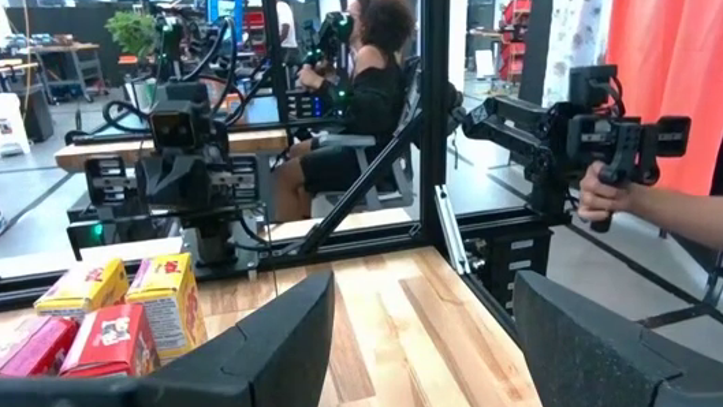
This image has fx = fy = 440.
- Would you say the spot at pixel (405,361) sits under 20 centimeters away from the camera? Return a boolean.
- false
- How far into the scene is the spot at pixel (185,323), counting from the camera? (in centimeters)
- 39.4 centimeters
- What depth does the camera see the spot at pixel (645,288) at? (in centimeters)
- 239.4 centimeters
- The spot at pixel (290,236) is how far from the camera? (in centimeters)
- 84.6 centimeters
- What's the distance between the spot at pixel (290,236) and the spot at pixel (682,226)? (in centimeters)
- 67.3 centimeters
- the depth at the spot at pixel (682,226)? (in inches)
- 26.6 inches
